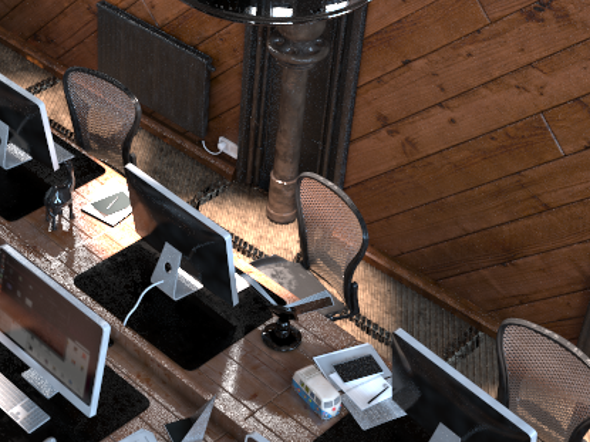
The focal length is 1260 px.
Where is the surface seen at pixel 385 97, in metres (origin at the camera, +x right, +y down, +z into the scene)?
(0.50, -0.69, 7.03)

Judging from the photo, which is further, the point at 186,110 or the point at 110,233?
the point at 186,110

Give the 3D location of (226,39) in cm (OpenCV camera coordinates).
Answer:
(-42, -111, 767)

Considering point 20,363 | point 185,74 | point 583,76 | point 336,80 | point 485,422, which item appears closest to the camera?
point 485,422

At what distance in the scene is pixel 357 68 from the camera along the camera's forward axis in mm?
7058

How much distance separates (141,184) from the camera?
5.98 meters

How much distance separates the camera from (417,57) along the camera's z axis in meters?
6.76

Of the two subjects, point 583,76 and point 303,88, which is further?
point 303,88

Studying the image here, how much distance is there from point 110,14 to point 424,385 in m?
3.93

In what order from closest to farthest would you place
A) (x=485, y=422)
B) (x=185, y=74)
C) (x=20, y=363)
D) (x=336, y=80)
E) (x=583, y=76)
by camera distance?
1. (x=485, y=422)
2. (x=20, y=363)
3. (x=583, y=76)
4. (x=336, y=80)
5. (x=185, y=74)

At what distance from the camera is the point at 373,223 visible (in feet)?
24.8

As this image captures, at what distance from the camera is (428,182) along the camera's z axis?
7.11m

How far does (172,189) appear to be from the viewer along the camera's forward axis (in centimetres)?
803

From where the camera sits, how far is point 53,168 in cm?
670

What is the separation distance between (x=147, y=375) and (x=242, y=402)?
0.45 meters

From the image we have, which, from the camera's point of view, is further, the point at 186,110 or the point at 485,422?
the point at 186,110

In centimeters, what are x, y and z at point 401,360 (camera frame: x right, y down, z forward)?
(43, 57, 536)

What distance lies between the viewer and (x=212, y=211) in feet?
25.9

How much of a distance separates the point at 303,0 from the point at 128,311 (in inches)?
156

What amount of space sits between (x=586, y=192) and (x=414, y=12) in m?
1.26

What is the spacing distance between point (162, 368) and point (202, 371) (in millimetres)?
203

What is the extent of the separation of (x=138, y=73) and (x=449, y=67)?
8.03 feet

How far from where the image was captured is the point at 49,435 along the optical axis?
541 cm
